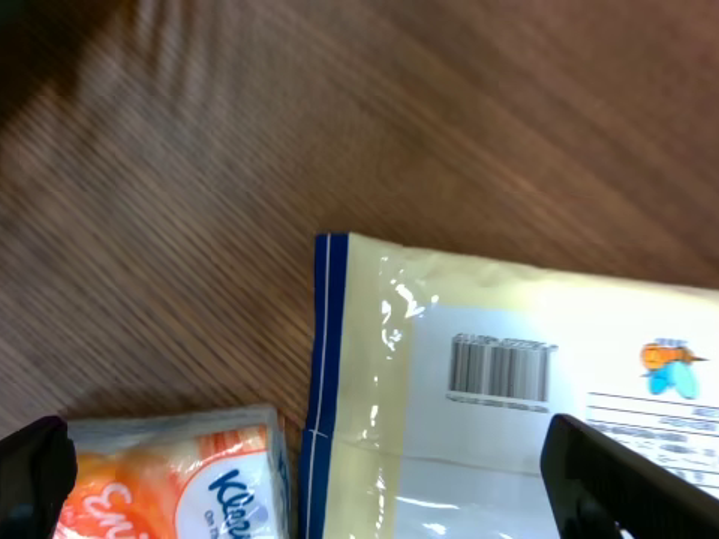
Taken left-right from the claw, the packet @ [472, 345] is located 0.05 metres right.
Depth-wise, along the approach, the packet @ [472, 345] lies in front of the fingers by 0.04 metres.
